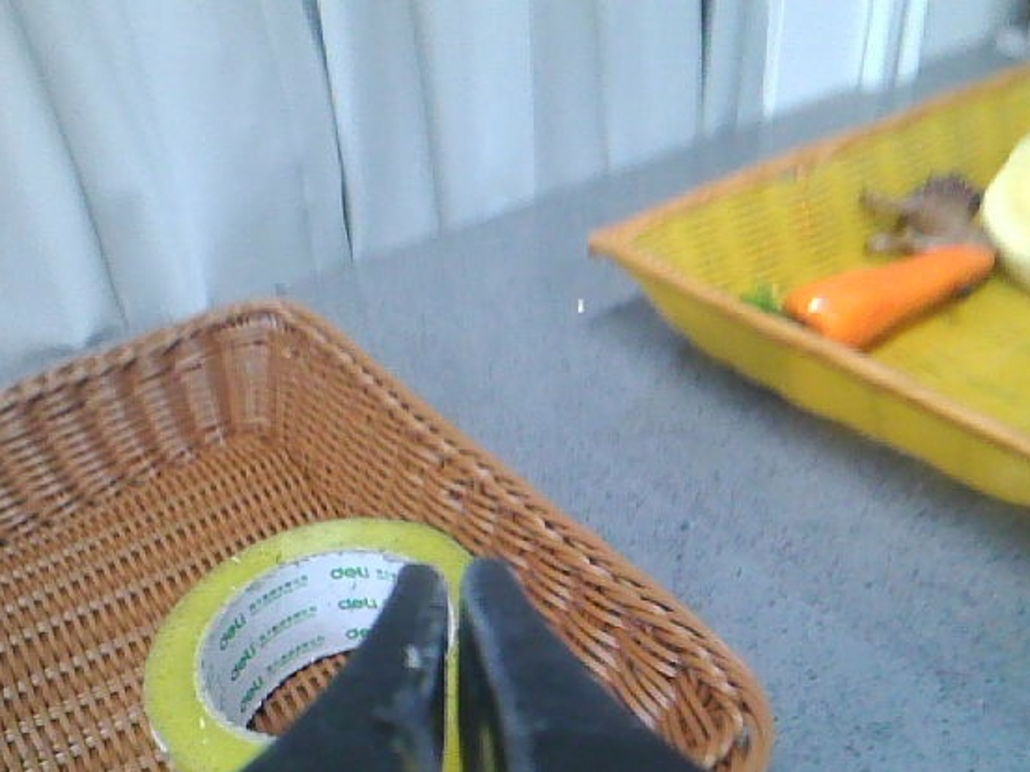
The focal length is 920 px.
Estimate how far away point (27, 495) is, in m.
0.421
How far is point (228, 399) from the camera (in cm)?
46.2
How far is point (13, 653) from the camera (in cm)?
35.9
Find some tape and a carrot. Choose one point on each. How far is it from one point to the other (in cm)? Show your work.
Tape: pixel (297, 597), depth ~ 31.8 cm
Carrot: pixel (851, 306), depth ~ 45.2 cm
Gap in the image plane ~ 27.5 cm
Depth gap = 45.2 - 31.8 = 13.4 cm
Total distance = sqrt(gap in the image plane**2 + depth gap**2) = sqrt(27.5**2 + 13.4**2) = 30.6 cm
